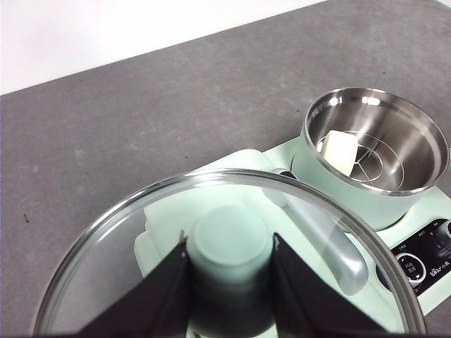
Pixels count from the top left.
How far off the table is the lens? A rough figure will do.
40cm

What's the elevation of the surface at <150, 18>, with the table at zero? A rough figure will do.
7cm

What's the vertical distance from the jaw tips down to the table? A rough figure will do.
28cm

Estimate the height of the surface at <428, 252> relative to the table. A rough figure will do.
6cm

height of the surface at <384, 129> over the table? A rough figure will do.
10cm

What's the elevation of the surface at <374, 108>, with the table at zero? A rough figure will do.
12cm

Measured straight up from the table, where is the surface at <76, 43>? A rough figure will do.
6cm

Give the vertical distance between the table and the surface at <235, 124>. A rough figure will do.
0cm

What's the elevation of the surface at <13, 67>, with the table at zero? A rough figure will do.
5cm

